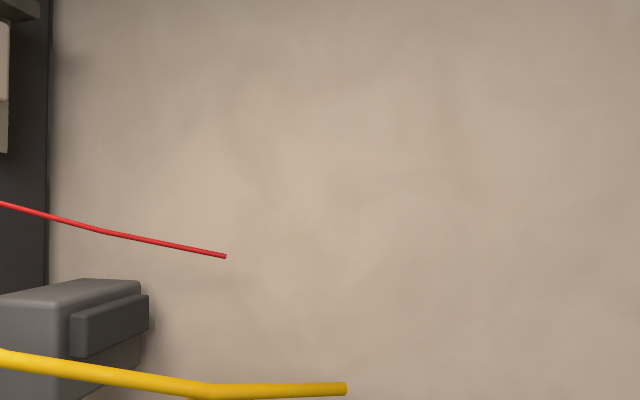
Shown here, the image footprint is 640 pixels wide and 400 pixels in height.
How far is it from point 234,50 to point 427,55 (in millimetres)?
658

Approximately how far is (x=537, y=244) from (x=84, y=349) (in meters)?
1.285

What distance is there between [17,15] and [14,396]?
1.144 meters

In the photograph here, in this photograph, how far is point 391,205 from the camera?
43.72 inches

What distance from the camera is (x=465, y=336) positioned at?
41.34 inches

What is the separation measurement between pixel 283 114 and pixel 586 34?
0.917 m

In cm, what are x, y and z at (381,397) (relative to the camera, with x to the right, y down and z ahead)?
(19.1, 61.3, 110.0)

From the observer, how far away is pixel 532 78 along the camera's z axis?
103.1cm

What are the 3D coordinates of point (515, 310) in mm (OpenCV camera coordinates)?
(564, 319, 1022)

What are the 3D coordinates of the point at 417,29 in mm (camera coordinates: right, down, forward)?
(305, -534, 1109)

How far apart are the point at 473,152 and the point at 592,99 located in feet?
1.122

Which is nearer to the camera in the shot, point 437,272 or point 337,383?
point 337,383

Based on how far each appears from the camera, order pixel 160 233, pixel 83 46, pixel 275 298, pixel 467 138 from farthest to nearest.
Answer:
pixel 83 46 → pixel 160 233 → pixel 275 298 → pixel 467 138

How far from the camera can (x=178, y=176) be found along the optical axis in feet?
4.218

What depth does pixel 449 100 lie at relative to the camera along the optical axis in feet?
3.546

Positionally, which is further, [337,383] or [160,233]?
[160,233]

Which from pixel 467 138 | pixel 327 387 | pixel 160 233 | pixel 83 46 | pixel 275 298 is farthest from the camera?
pixel 83 46

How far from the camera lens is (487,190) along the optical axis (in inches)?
41.29

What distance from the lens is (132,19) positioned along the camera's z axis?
4.434 feet

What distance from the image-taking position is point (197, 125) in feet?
4.181

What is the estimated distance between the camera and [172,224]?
50.60 inches

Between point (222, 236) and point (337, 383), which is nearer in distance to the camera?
point (337, 383)

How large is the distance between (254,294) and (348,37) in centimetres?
91.0
